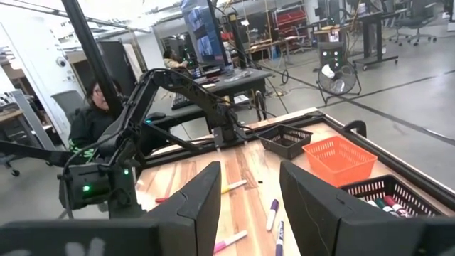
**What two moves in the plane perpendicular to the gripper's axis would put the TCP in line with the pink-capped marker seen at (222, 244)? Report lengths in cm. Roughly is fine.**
Move 2 centimeters left and 33 centimeters down.

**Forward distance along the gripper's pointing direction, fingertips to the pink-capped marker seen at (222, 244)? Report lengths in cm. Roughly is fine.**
About 26 centimeters along the axis.

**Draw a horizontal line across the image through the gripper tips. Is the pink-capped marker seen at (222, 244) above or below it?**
In the image, the pink-capped marker seen at (222, 244) is below the gripper tips.

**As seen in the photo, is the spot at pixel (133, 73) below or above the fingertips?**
The spot at pixel (133, 73) appears above the fingertips in the photo.

